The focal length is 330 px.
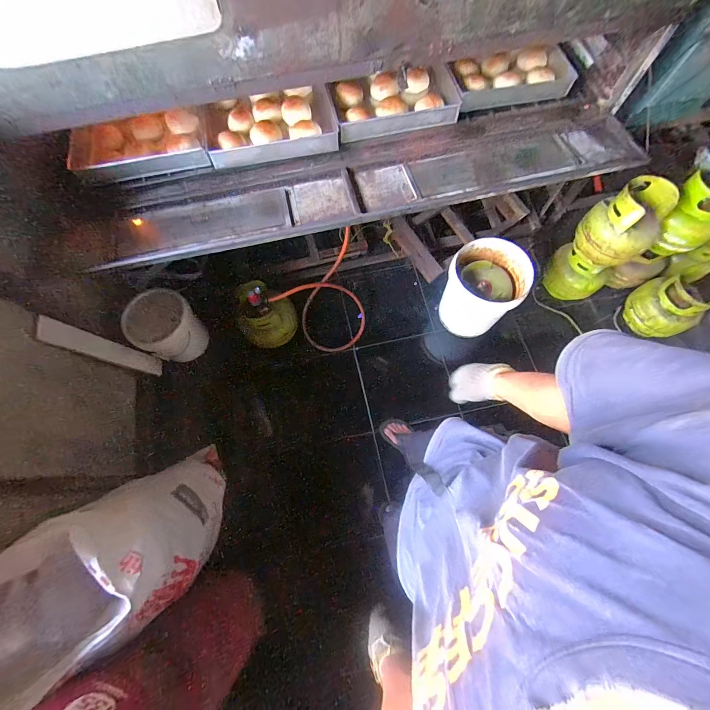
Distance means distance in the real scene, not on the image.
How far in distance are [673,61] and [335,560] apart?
2044 mm

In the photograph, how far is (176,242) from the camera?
98.9cm

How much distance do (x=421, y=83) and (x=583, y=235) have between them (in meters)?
0.834

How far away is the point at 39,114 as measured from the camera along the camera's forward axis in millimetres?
749

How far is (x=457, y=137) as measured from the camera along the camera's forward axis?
3.601ft

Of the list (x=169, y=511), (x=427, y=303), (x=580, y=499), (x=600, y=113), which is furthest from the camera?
(x=427, y=303)

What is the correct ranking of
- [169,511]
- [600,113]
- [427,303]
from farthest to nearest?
[427,303]
[600,113]
[169,511]

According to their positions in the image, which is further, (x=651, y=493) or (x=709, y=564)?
(x=651, y=493)

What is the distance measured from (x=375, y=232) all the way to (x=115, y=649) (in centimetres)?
161.4

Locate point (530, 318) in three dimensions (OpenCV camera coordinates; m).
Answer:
(0.891, -0.187, 1.674)

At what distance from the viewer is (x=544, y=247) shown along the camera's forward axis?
162.3 centimetres

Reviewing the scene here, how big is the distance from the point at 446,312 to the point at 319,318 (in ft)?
1.925

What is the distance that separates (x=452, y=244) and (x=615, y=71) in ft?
2.365

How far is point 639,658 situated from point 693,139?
246.6 centimetres

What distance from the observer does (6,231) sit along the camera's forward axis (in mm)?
953

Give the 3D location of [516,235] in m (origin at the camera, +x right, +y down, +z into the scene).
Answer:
(0.782, -0.576, 1.595)

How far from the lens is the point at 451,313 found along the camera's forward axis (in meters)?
1.506

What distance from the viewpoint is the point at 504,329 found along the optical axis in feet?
5.624

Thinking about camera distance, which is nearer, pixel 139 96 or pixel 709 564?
pixel 709 564

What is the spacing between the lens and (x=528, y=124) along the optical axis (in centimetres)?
114.5

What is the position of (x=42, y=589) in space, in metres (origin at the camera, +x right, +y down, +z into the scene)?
(-0.721, 0.541, 0.759)

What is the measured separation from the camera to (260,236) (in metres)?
1.000

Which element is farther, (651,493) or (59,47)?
(59,47)
